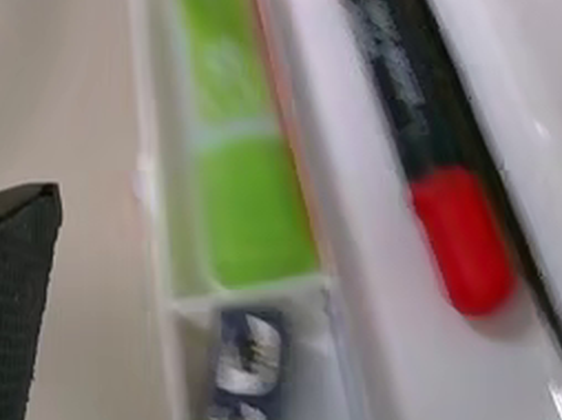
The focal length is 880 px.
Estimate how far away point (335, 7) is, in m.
0.248
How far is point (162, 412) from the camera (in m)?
0.178
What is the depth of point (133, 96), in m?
0.231
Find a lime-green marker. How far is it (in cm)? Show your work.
Pixel: (255, 224)
Opposite edges: (187, 133), (275, 111)
Size in pixels = √((275 - 187)² + (133 - 111)²) = 91 px
Real size ≈ 2.2 cm
Depth = focal length × real size / size in pixels = 880 × 2.2 / 91 = 21.3 cm
